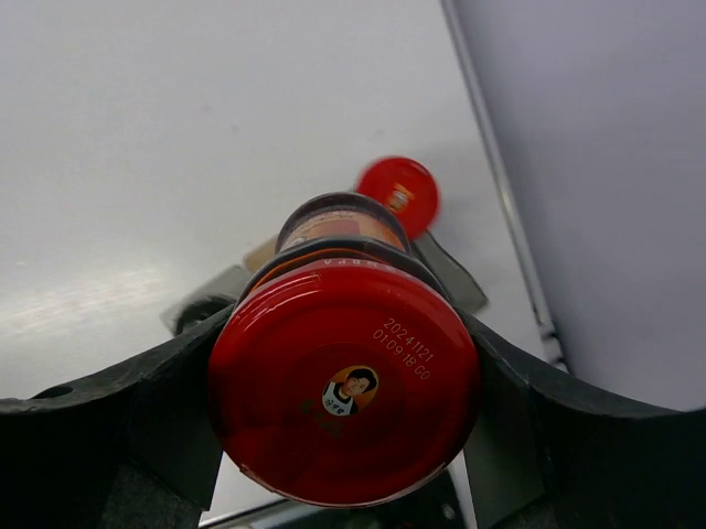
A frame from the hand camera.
depth margin point (521,76) over point (556,373) (cm):
38.9
point (56,353) z distance from camera (cm):
40.3
camera depth of point (441,212) (cm):
47.3
